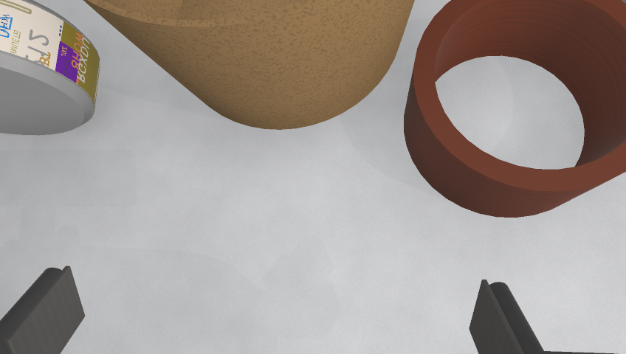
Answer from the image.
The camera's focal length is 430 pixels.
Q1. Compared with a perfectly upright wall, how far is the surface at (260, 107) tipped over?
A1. 6°.

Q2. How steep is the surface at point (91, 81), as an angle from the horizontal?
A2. 73°.

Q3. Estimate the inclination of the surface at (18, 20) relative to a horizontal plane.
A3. 53°.

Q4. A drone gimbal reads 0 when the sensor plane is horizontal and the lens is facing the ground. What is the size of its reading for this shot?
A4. 18°.

